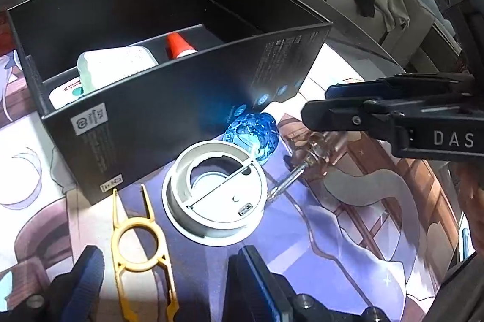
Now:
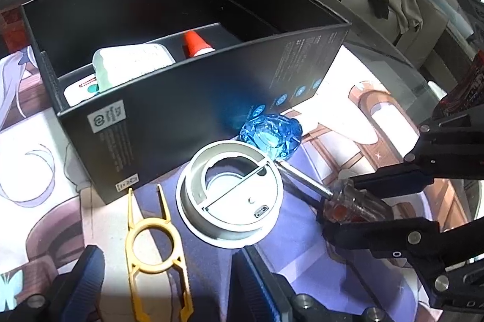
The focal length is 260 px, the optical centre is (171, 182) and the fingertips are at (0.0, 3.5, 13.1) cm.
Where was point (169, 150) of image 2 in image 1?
[153, 151]
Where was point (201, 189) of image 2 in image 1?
[186, 188]
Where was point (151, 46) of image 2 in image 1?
[135, 48]
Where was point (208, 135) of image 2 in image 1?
[192, 135]
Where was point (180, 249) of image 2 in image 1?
[164, 247]
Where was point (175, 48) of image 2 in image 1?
[158, 50]
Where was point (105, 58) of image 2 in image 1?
[89, 61]
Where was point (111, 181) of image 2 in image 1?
[96, 182]
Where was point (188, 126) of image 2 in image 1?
[171, 127]
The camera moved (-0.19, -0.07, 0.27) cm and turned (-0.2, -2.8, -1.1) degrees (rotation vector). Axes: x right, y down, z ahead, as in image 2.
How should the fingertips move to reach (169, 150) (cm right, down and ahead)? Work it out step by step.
Same point in image 1: (153, 151)
Lens distortion: small
Corrected for the turn = (153, 151) rotated by (0.2, 2.8, 1.1) degrees = (166, 150)
Disparity in x = 166 - 169 = -3 px, too small to triangulate
Estimated depth: about 12.5 cm
Right of the camera = (x - centre x) * depth / focal length = (169 - 171) * 12.5 / 260 = -0.1 cm
Down from the camera = (y - centre y) * depth / focal length = (150 - 182) * 12.5 / 260 = -1.5 cm
From the fingertips = (right, down, depth) - fingertips = (-0.1, -1.5, 12.5) - (0.0, 3.5, 13.1) = (-0.1, -5.0, -0.6) cm
Between the fingers? no
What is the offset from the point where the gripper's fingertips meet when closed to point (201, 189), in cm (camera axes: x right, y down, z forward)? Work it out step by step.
Same point in image 1: (186, 188)
Lens distortion: small
Corrected for the turn = (186, 188) rotated by (0.2, 2.8, 1.1) degrees = (199, 188)
Disparity in x = 199 - 201 = -2 px, too small to triangulate
Estimated depth: about 12.2 cm
Right of the camera = (x - centre x) * depth / focal length = (201 - 171) * 12.2 / 260 = 1.4 cm
Down from the camera = (y - centre y) * depth / focal length = (189 - 182) * 12.2 / 260 = 0.3 cm
From the fingertips = (right, down, depth) - fingertips = (1.4, 0.3, 12.2) - (0.0, 3.5, 13.1) = (1.4, -3.2, -0.9) cm
Between the fingers? no
